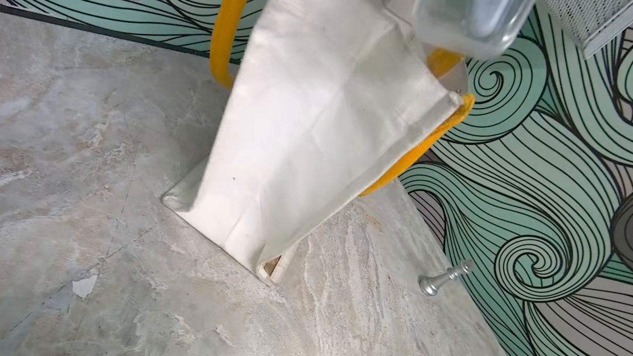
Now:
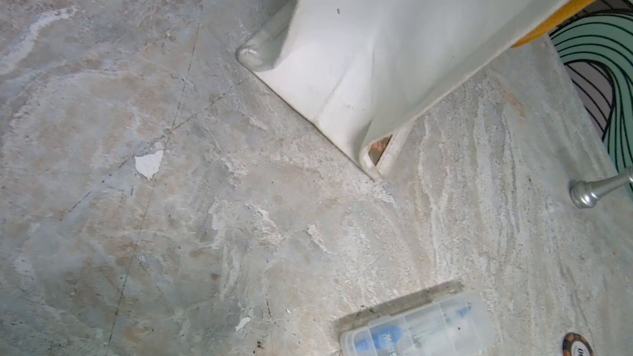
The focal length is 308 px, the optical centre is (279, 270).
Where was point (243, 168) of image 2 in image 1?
[164, 284]
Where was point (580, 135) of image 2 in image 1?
[424, 242]
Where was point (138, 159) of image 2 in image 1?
[75, 283]
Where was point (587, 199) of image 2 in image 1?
[429, 289]
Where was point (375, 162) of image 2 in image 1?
[270, 273]
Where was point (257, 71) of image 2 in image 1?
[178, 211]
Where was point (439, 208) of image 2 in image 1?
[321, 304]
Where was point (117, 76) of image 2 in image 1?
[62, 219]
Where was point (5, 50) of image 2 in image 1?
out of view
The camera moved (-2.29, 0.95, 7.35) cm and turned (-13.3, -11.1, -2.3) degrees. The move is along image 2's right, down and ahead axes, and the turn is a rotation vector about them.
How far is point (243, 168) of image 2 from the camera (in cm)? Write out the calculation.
Same point in image 1: (164, 284)
Lens distortion: small, but non-square pixels can throw off triangulation
Depth ≈ 21.7 cm
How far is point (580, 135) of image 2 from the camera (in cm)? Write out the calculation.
Same point in image 1: (424, 242)
Lens distortion: small, but non-square pixels can throw off triangulation
Depth ≈ 39.1 cm
